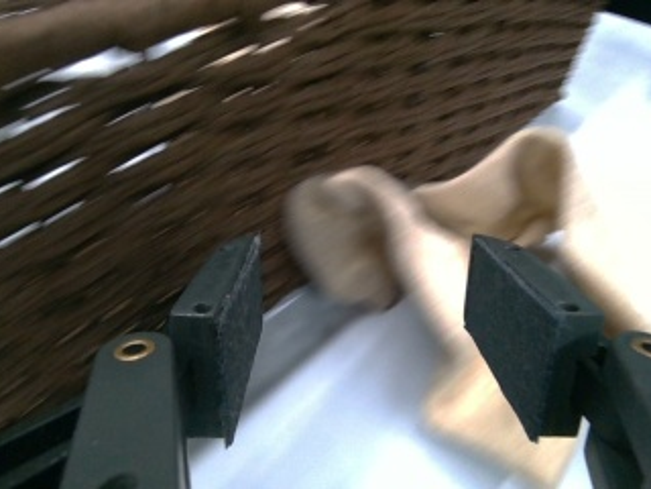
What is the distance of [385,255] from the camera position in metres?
0.186

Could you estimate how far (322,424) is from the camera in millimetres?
164

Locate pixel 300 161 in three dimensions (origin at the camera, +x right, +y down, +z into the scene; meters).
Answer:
(-0.009, -0.029, 0.155)

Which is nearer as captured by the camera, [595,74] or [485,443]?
[485,443]

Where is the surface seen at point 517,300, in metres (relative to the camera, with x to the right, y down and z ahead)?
(0.035, 0.010, 0.081)

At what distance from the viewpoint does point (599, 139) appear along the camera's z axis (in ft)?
0.993

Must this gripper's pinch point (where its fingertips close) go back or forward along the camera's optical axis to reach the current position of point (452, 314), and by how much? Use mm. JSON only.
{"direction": "forward", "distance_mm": 53}

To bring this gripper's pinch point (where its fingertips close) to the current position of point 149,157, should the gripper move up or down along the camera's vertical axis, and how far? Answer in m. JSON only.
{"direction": "up", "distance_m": 0.029}

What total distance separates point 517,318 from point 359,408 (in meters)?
0.103

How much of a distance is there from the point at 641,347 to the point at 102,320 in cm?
12.8

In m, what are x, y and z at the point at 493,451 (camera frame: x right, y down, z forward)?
(0.059, 0.073, 0.155)

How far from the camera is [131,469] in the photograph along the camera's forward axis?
0.151 feet

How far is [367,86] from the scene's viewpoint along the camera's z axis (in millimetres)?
161

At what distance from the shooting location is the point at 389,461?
15.6cm

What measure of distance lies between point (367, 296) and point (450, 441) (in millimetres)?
64

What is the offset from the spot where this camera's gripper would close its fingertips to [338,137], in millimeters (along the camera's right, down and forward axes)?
(-4, -46, 51)

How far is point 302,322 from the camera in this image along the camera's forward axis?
19.4 centimetres

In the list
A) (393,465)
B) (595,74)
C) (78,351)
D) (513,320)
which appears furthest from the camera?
(595,74)

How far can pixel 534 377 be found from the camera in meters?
0.076

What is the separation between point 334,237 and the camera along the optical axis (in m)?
0.178

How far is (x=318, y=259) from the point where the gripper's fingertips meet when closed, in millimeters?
70

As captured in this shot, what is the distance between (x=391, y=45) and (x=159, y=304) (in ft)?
0.396

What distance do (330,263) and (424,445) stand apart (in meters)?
0.077

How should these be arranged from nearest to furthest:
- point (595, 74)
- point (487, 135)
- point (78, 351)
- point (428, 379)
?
point (78, 351) < point (428, 379) < point (487, 135) < point (595, 74)

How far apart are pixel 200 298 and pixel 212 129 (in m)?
0.064

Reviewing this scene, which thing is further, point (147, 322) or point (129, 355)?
point (147, 322)
